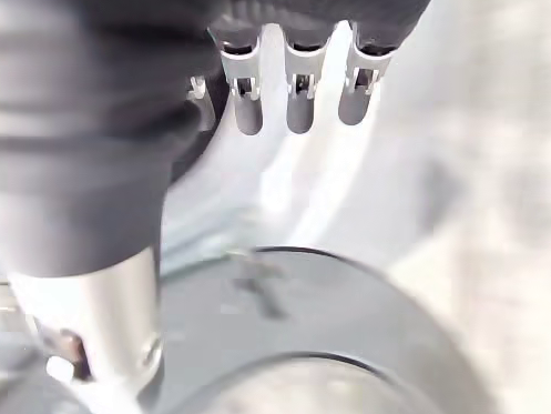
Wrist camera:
1. what is distance of the spot at column 538, row 276 to the camera
(in mm)
437 mm
2. camera-to-spot at column 145, row 270 minus camera-to-spot at column 71, row 135 in mm?
23 mm
3. Using depth, how far is the spot at column 101, row 275 from the spot at column 71, row 135 in mm?
27 mm
4. Quick one: depth of the spot at column 10, row 128 in mm?
48 mm
